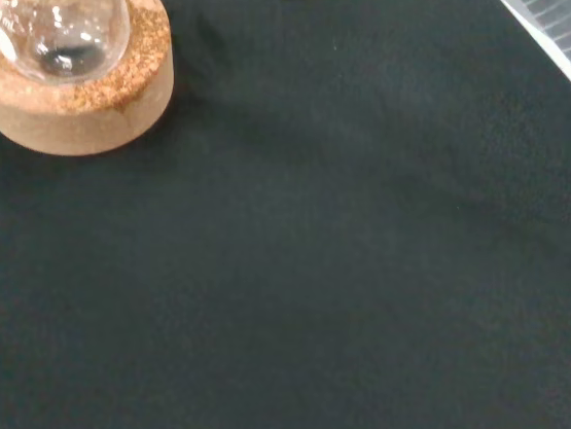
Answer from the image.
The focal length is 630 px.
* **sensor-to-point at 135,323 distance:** 8.8 inches
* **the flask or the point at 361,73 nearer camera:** The flask
